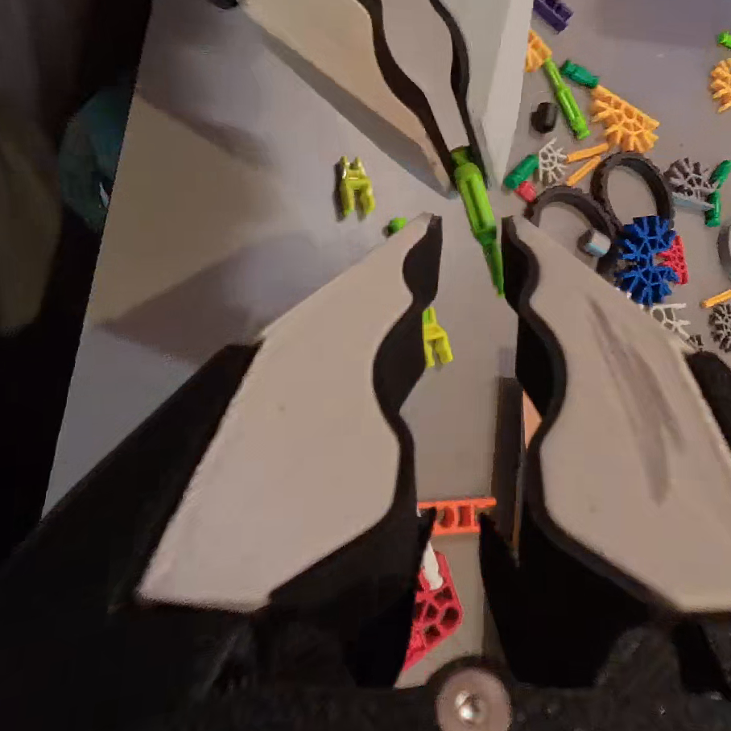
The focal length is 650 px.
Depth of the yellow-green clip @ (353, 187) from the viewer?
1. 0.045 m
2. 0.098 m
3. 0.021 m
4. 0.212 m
4. 0.212 m
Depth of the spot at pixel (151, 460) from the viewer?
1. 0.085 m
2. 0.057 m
1. 0.085 m
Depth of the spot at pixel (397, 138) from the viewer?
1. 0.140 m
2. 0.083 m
1. 0.140 m
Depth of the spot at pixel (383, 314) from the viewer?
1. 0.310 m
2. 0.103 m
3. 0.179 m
2. 0.103 m
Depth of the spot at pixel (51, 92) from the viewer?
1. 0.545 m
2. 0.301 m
2. 0.301 m
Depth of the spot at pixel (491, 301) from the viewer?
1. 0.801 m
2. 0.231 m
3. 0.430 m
2. 0.231 m
